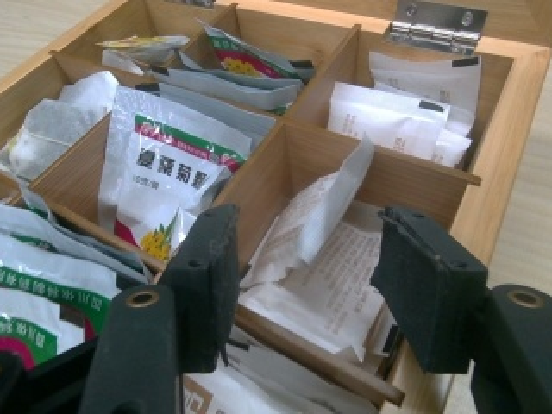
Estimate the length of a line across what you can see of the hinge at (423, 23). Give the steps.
Real size ≈ 3.8 cm
Opposite edges: (393, 18), (480, 34)
Size in pixels = √((480 − 393)² + (34 − 18)²) = 88 px
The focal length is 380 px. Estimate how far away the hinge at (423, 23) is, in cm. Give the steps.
Depth = focal length × real size ÷ size in pixels = 380 × 3.8 ÷ 88 = 16.4 cm
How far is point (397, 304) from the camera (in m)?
0.086
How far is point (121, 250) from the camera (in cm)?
11.9
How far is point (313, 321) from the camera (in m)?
0.122
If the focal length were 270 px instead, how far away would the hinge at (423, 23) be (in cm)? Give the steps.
Depth = focal length × real size ÷ size in pixels = 270 × 3.8 ÷ 88 = 11.7 cm
